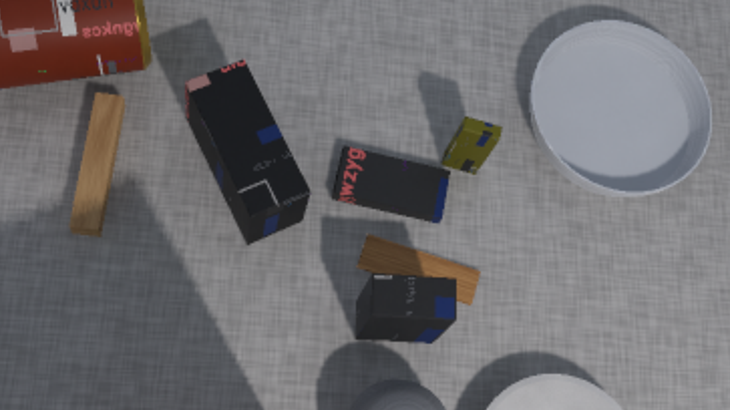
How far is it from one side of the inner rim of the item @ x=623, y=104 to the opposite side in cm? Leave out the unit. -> 11.1
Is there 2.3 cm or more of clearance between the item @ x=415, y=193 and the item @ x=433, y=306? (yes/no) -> yes
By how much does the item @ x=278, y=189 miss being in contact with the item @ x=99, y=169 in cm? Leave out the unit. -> 3.5
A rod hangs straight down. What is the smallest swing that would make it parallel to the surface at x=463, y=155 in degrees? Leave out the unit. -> 0
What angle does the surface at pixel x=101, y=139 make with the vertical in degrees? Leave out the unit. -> 90
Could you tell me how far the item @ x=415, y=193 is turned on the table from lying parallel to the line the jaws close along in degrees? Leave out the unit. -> 11
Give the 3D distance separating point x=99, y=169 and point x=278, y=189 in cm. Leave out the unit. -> 10.4
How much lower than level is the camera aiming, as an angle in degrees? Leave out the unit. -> 70
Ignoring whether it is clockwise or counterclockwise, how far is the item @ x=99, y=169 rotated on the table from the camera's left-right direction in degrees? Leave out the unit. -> 85
